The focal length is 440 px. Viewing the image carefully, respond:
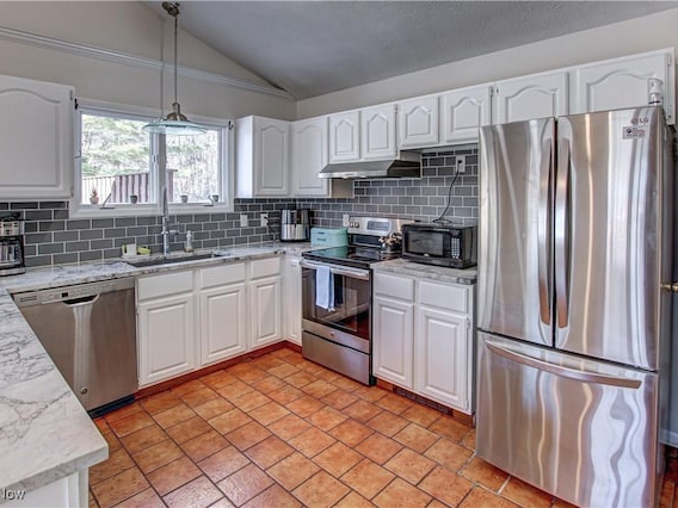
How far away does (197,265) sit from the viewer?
328 centimetres

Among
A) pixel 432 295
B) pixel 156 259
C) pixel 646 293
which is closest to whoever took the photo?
pixel 646 293

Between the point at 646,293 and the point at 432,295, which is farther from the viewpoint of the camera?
the point at 432,295

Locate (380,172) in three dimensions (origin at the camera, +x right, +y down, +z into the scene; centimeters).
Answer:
(31, -60, 328)

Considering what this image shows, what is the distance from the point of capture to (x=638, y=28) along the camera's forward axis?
251cm

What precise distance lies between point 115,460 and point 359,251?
7.53ft

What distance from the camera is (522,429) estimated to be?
214 centimetres

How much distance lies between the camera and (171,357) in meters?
3.20

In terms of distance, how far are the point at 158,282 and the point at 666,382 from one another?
296cm

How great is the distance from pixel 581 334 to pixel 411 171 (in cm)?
188

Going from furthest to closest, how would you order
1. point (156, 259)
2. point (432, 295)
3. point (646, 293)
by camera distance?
point (156, 259) → point (432, 295) → point (646, 293)

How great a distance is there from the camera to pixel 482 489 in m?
2.15

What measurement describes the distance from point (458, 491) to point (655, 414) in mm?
928

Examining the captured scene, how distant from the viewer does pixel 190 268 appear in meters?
3.25

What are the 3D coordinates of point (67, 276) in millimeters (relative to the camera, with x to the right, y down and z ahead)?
(-1675, 136, 2739)

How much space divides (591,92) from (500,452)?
6.44 ft

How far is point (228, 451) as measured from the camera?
2.48m

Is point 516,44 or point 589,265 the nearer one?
point 589,265

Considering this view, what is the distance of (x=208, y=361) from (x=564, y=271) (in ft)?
8.56

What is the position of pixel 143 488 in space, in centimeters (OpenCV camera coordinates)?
(-95, 114, 216)

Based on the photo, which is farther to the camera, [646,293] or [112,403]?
[112,403]

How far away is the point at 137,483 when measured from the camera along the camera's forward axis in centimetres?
220

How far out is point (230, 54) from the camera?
3.93 m
